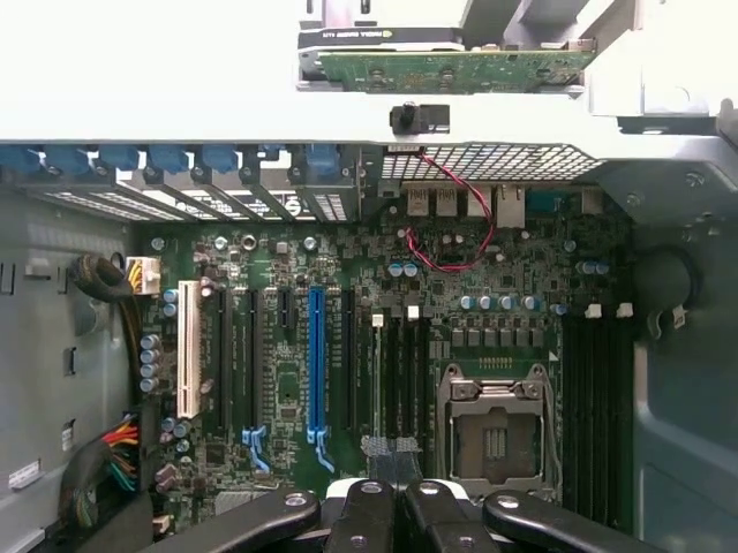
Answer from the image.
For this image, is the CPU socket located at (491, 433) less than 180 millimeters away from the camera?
No.

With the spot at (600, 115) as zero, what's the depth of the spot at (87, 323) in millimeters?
86 millimeters.

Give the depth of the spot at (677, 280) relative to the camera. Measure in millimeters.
259 millimeters.

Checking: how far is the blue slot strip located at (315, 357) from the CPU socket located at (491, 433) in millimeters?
126 millimeters.

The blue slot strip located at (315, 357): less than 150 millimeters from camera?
No.

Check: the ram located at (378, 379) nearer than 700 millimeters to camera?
Yes.

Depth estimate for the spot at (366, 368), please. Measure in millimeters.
300 millimeters.

